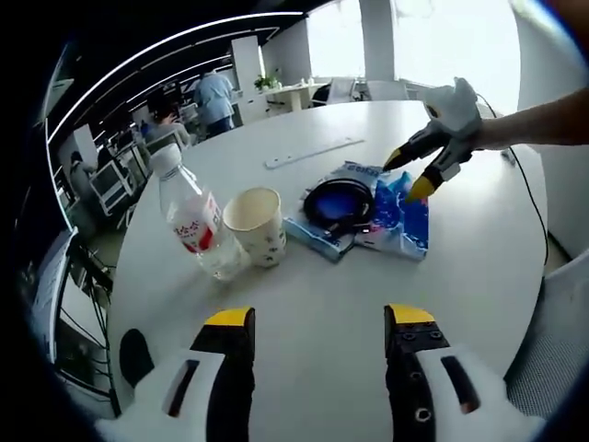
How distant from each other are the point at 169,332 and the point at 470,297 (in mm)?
392

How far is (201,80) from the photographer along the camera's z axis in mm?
1612

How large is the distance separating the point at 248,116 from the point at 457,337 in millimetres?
3207

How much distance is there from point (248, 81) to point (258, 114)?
2802 millimetres

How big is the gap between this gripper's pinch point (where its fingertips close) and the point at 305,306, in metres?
0.09

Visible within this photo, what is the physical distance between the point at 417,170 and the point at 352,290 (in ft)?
1.06

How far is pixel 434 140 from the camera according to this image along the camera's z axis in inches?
9.70

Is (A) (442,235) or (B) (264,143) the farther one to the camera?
(B) (264,143)

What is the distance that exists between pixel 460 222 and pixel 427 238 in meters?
0.09

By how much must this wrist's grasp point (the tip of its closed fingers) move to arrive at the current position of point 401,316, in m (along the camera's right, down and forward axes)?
(0.052, 0.000, -0.031)

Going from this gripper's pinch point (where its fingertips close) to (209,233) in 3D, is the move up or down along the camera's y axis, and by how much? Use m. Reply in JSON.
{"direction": "up", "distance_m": 0.043}

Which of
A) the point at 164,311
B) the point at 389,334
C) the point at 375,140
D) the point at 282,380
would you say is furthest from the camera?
the point at 375,140

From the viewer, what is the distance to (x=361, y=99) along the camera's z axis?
2411 mm

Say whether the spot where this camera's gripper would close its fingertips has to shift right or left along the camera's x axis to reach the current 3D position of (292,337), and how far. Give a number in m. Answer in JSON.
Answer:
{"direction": "left", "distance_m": 0.020}

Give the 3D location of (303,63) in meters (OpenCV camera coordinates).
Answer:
(-0.240, -3.765, 3.333)

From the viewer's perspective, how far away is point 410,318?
3.56 inches

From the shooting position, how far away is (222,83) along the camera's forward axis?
176.3 centimetres

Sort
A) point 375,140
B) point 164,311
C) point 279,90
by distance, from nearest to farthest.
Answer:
point 164,311
point 375,140
point 279,90

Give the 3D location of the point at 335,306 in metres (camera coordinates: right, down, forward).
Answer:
(0.024, 0.088, 0.200)

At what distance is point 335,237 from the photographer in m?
0.25

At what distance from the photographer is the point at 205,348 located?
0.06 m

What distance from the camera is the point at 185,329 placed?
7.21 inches

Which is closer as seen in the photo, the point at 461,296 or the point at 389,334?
the point at 389,334

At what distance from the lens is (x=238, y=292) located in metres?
0.22

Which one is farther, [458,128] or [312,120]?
[312,120]

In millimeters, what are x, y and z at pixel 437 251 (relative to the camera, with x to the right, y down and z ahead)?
(173, 36, 231)

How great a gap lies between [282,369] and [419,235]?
24.0cm
